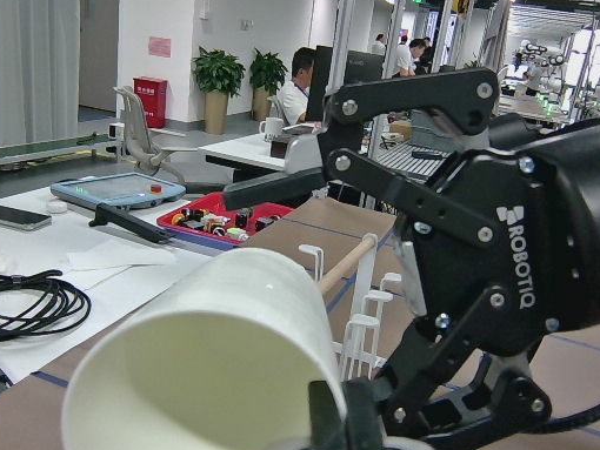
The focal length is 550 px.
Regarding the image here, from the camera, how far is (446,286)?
20.1cm

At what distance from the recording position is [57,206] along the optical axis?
1.312 metres

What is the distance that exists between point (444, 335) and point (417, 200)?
52 mm

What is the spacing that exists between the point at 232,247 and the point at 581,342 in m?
0.688

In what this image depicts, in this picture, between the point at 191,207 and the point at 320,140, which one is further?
the point at 191,207

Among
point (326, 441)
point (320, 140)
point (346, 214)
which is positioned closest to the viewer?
point (326, 441)

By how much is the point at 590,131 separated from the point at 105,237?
1.138m

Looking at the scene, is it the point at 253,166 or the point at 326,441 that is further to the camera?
the point at 253,166

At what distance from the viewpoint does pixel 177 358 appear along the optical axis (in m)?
0.194

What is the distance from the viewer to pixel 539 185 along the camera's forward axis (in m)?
0.195

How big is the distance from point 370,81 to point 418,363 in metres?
0.105

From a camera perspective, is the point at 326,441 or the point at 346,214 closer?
the point at 326,441

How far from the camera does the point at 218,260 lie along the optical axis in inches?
8.01

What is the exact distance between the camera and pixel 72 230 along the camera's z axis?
1216 mm

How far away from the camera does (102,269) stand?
1059mm

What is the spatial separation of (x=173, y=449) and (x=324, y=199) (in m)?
1.266

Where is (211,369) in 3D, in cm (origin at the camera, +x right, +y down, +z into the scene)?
(-3.3, 5.3, 20.1)

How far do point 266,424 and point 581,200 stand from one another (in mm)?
133

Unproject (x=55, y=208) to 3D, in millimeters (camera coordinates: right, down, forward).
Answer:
(-583, -39, 1308)

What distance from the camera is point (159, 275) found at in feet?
3.496

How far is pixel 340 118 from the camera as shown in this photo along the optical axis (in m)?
0.184

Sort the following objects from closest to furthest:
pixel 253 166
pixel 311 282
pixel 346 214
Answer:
pixel 311 282 < pixel 346 214 < pixel 253 166

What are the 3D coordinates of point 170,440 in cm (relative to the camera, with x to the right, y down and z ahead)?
(-4.3, 7.1, 18.2)
